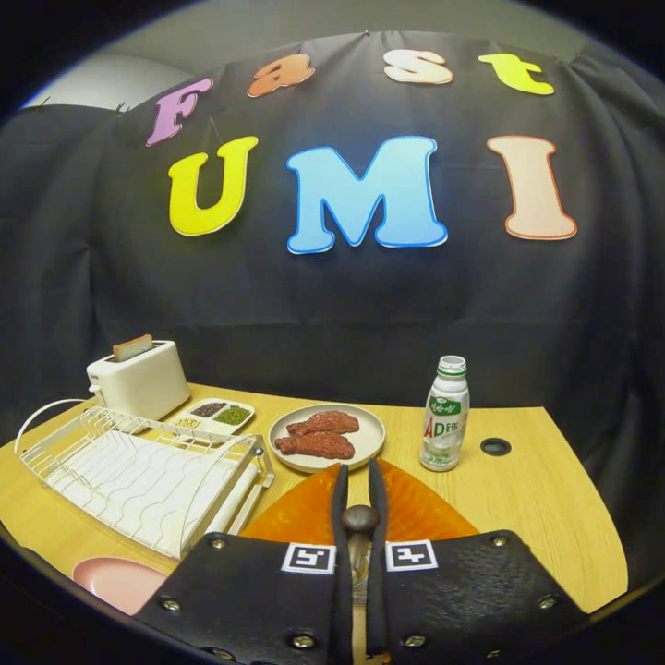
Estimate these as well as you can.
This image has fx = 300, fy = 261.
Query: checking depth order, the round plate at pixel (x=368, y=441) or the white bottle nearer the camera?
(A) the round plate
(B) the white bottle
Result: (B) the white bottle
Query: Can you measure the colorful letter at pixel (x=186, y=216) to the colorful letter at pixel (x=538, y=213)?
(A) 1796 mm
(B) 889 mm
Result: (B) 889 mm
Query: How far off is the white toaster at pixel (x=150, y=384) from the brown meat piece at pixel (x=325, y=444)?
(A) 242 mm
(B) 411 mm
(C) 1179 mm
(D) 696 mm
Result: (B) 411 mm
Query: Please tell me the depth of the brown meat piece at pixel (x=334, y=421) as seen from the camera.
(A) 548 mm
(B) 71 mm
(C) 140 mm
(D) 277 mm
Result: (A) 548 mm
